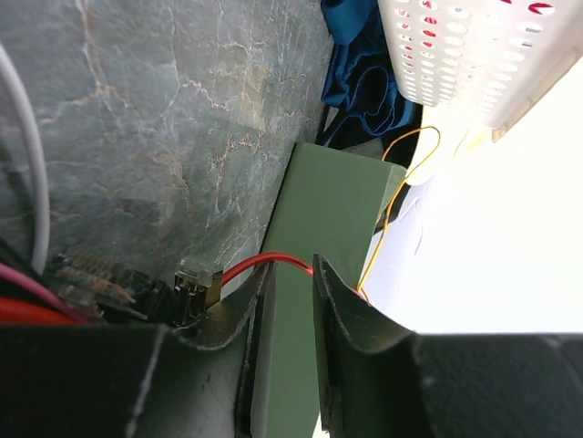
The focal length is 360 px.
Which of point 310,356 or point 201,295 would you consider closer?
point 201,295

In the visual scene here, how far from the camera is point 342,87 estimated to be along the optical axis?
0.834 feet

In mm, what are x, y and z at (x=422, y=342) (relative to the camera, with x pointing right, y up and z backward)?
(13, -13, -38)

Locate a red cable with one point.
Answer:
[263, 259]

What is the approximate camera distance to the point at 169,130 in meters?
0.087

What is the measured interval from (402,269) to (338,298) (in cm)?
57.0

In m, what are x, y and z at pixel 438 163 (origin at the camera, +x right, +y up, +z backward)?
(0.171, 0.068, -0.428)

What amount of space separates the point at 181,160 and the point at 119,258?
0.031 meters

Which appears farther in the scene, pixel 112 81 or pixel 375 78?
pixel 375 78

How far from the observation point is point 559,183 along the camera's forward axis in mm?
576

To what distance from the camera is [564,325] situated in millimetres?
595

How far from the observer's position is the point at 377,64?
0.246 m

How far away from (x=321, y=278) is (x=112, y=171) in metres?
0.072

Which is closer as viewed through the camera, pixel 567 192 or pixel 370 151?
pixel 370 151

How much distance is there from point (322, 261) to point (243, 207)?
4.7cm

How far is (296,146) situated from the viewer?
0.218 m

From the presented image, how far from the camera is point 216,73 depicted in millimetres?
101

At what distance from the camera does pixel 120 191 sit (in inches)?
2.99
